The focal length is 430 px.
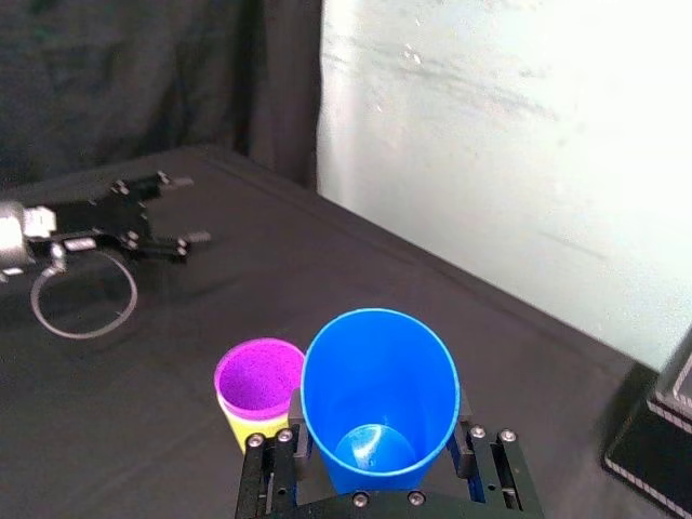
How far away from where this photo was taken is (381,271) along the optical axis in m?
0.549

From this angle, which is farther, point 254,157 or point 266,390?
point 254,157

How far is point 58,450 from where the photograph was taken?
0.337 metres

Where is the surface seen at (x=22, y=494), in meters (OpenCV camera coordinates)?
(-0.239, 0.167, 0.309)

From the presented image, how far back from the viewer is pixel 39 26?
625 mm

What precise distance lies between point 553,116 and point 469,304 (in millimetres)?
356

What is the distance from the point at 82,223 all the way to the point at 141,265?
164 millimetres

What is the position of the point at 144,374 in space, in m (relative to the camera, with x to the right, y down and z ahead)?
(-0.195, 0.103, 0.401)

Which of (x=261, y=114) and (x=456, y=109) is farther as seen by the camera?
(x=261, y=114)

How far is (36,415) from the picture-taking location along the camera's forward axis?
0.361m

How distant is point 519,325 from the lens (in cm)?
47.6

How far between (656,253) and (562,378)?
33.8cm

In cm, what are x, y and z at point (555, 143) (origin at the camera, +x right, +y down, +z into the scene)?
(32.1, -19.3, 66.3)

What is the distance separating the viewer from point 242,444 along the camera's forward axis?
304 mm

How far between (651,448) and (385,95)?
2.500 feet

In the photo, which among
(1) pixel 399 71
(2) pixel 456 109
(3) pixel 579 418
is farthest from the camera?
(1) pixel 399 71

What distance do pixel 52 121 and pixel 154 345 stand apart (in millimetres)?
500

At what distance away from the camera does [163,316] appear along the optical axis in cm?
46.6

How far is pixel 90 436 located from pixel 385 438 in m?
0.278

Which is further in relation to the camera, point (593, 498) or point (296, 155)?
point (296, 155)

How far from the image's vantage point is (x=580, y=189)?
662mm

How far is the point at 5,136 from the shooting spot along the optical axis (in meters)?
0.663

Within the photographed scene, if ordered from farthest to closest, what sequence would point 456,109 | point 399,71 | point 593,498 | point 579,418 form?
point 399,71 > point 456,109 > point 579,418 > point 593,498
